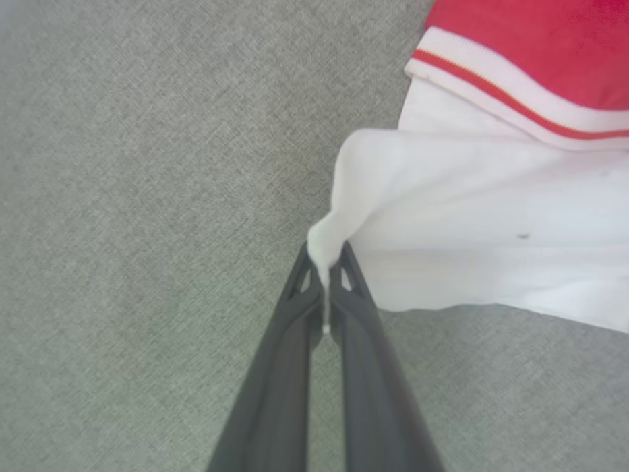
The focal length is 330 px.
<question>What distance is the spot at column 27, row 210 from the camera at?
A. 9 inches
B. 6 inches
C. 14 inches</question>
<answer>B. 6 inches</answer>
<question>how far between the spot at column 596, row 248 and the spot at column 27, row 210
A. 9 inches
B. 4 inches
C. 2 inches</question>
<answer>A. 9 inches</answer>
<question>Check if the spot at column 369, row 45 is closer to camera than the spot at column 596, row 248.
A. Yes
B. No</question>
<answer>B. No</answer>
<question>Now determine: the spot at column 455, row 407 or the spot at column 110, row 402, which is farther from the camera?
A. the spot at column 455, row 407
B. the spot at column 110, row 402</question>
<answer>B. the spot at column 110, row 402</answer>
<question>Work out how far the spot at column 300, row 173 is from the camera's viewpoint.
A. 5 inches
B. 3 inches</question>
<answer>A. 5 inches</answer>
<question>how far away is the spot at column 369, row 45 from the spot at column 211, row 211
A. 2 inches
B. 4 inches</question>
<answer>B. 4 inches</answer>
